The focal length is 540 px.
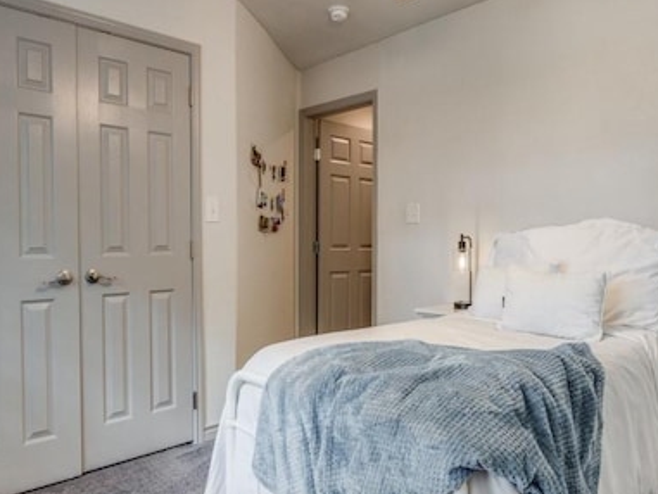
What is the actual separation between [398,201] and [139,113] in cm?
171

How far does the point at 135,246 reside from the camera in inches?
117

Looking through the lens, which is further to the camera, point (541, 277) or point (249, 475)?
point (541, 277)

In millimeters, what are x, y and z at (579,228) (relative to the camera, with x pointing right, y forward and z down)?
(1224, 2533, -87)

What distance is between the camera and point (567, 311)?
2062 millimetres

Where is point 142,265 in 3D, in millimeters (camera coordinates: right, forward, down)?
(-979, 2977, 100)

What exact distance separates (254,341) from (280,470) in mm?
2220

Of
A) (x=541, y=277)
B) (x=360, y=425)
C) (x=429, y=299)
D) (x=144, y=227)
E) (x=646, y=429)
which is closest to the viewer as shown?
(x=360, y=425)

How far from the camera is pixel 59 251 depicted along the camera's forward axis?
271 centimetres

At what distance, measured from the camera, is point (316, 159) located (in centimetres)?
431

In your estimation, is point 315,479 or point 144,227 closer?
point 315,479

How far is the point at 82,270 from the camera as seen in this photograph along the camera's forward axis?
2783mm

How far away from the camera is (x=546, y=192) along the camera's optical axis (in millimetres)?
2921

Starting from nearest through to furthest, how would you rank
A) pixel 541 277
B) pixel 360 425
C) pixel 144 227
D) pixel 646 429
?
1. pixel 360 425
2. pixel 646 429
3. pixel 541 277
4. pixel 144 227

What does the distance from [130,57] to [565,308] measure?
8.13 ft

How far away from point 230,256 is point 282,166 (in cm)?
97

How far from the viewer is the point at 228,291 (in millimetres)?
3331

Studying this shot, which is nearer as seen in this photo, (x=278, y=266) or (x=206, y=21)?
(x=206, y=21)

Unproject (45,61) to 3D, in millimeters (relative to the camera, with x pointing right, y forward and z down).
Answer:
(-1306, 2672, -862)

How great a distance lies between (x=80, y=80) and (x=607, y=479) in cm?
280

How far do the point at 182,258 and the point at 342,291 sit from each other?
169cm

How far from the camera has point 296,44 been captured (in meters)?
3.94

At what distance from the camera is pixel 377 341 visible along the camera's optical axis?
1.83 metres
